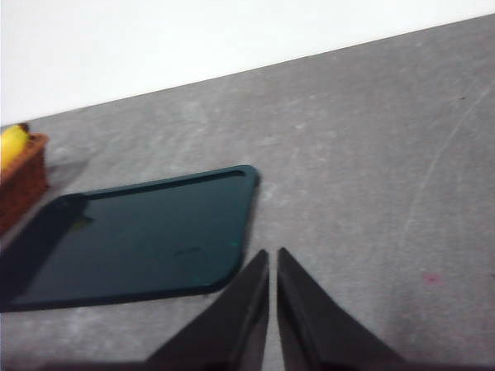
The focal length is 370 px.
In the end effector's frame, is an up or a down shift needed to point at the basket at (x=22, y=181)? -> down
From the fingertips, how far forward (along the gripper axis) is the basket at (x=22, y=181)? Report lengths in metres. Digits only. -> 0.315
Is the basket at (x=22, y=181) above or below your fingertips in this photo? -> above
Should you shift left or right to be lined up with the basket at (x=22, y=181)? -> left
